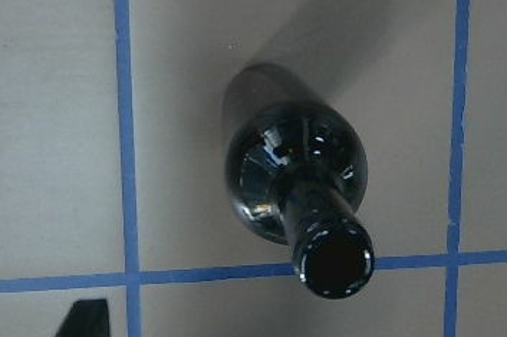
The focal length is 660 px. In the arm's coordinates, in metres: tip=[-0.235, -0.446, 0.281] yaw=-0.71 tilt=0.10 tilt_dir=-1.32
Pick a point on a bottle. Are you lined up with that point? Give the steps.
Bottle: at (296, 168)
Spot straight below the gripper: (257, 148)
Error right in the image: about 0.017 m
Error up in the image: about -0.006 m
Image right, in the arm's axes = (cos(yaw), sin(yaw)) = (cos(-0.71), sin(-0.71)) = (0.758, -0.652)
Image up, in the arm's axes = (-sin(yaw), cos(yaw)) = (0.652, 0.758)
Move = error right * image right + error up * image up = 0.017 * (0.758, -0.652) + (-0.006) * (0.652, 0.758) = (0.009, -0.016) m
New position = tip + move = (-0.235, -0.446) + (0.009, -0.016) = (-0.226, -0.462) m
Distance to move = sqrt(0.009^2 + (-0.016)^2) = 0.018 m
Lined up (within 0.02 m)? 0.018 < 0.02, so yes
